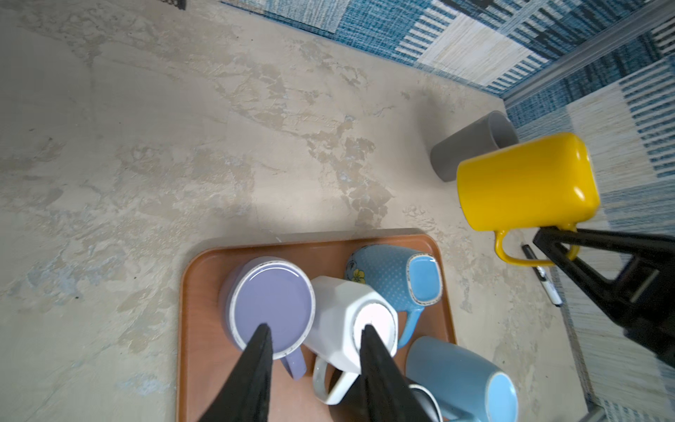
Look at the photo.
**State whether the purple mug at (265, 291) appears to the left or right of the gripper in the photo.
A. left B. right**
A

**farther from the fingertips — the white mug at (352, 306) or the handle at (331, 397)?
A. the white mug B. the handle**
B

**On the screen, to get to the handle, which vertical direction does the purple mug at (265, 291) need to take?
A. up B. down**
B

